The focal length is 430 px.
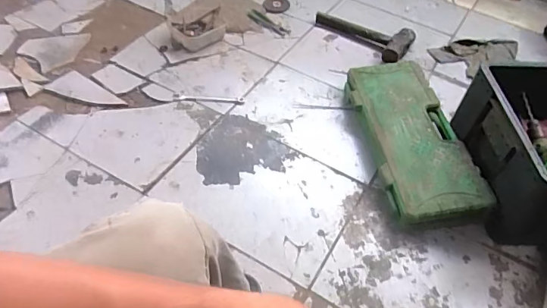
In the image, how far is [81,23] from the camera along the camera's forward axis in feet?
4.403

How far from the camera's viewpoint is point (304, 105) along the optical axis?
1175mm

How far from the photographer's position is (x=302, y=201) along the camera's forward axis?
0.966 m

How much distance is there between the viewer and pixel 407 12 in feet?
4.895

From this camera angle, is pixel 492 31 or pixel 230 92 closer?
pixel 230 92

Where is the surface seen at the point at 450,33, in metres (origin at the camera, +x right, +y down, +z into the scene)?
(0.573, -0.389, 1.402)

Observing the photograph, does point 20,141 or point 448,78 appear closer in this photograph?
point 20,141

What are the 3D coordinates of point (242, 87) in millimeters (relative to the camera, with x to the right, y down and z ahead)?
(-87, -183, 1196)

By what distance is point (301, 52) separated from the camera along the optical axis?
133.4 centimetres

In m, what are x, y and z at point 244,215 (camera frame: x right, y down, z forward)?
(-0.062, 0.132, 0.927)

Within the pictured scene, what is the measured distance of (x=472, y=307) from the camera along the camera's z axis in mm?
828

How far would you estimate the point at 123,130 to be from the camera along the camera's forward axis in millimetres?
1062

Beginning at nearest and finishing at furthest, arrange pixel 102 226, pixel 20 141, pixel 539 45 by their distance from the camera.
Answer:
pixel 102 226 < pixel 20 141 < pixel 539 45

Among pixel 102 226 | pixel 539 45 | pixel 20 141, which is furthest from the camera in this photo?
pixel 539 45

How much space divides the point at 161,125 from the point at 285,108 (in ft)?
1.065

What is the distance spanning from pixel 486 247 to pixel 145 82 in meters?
0.936

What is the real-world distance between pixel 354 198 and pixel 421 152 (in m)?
0.184

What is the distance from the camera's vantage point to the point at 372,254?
2.916ft

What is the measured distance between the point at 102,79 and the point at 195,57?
268 millimetres

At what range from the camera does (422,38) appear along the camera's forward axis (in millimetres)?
1369

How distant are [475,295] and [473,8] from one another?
1.105 metres

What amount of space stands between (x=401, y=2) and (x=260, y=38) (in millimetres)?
553

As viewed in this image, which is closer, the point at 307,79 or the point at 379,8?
the point at 307,79
